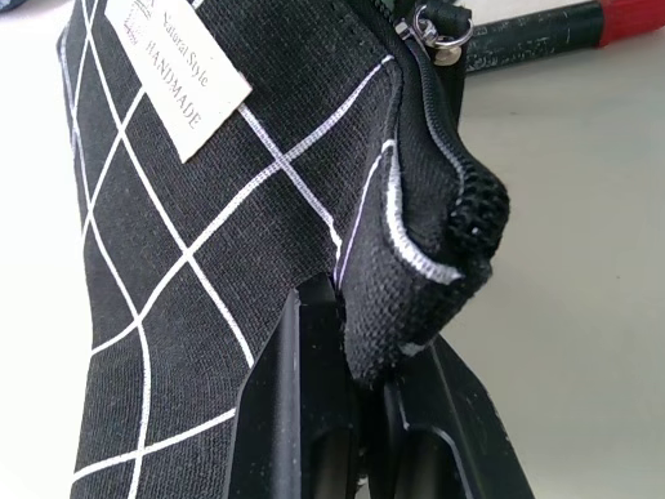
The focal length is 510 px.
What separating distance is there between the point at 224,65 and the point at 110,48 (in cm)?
6.5

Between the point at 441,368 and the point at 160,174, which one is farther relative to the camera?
the point at 160,174

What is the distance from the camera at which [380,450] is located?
0.209ft

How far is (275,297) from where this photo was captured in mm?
108

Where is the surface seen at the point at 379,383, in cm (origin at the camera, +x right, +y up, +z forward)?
(0.6, -1.7, 6.6)

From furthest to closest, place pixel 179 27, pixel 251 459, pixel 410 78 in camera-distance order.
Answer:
pixel 179 27, pixel 410 78, pixel 251 459

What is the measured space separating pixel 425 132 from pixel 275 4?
5.6 centimetres

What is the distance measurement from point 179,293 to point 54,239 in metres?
0.11

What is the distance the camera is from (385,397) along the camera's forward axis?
64 millimetres

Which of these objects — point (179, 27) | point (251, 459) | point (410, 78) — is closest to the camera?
point (251, 459)

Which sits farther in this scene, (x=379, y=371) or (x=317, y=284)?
(x=317, y=284)

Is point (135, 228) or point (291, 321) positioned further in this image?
point (135, 228)

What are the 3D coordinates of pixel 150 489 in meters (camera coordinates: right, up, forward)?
(-0.042, -0.056, 0.112)

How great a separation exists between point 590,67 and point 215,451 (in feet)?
0.67

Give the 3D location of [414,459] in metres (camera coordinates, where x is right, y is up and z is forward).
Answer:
(0.010, -0.025, 0.061)

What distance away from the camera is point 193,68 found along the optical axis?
0.415 ft

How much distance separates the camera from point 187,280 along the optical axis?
0.417ft

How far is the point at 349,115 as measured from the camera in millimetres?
102

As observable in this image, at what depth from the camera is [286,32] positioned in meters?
0.11

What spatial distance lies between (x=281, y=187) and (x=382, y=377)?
58 mm

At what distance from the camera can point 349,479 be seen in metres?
0.06

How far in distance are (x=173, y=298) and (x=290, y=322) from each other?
0.07 metres

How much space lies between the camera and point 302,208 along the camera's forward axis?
109 millimetres
